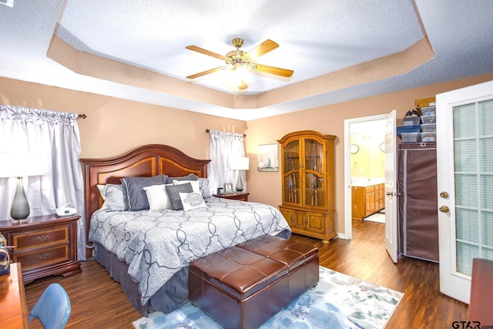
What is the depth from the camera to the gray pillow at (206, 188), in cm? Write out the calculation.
Edge pixels: (203, 177), (207, 198)
Actual span parallel to the image plane ≈ 36.1 cm
Span in the image = sqrt((207 - 203)^2 + (198 - 177)^2) = 21 px
Focal length ≈ 240 px
Distance from the camera = focal length * actual span / span in the image = 240 * 36.1 / 21 = 412.6 cm
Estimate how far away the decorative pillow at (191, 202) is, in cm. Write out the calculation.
Edge pixels: (181, 202), (203, 197)
Actual span parallel to the image plane ≈ 30.0 cm
Span in the image = sqrt((203 - 181)^2 + (202 - 197)^2) = 23 px
Distance from the camera = focal length * actual span / span in the image = 240 * 30.0 / 23 = 313.0 cm
